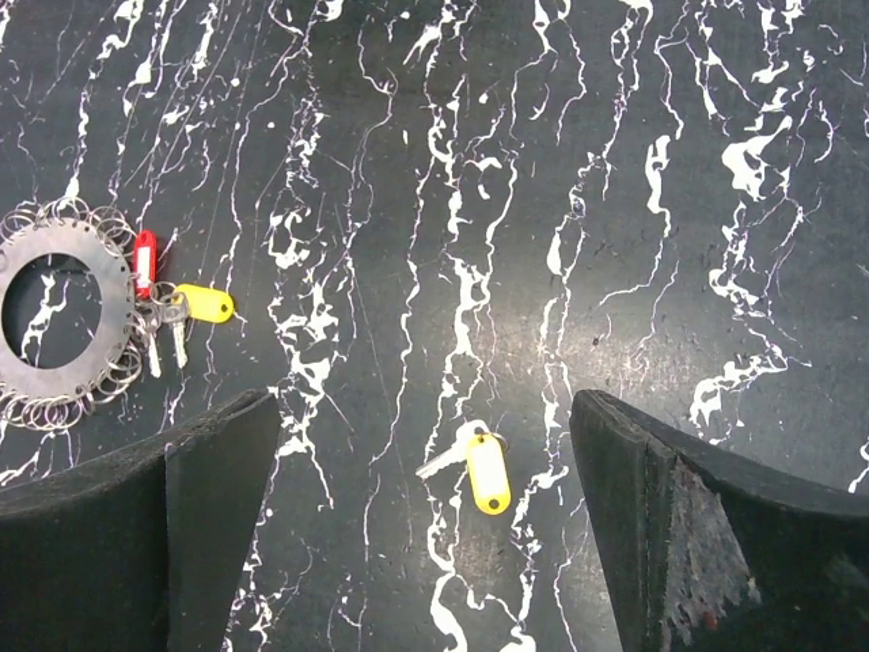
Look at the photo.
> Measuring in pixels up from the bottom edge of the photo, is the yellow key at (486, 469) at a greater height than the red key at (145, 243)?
no
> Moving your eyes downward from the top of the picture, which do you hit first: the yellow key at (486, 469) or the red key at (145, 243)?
the red key
